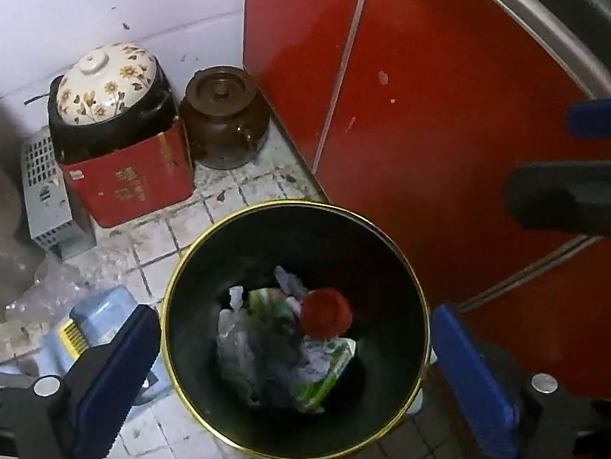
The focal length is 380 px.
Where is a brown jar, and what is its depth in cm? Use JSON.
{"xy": [223, 109], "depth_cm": 79.9}
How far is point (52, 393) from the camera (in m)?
0.065
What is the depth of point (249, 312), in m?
0.491
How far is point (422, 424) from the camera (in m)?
0.707
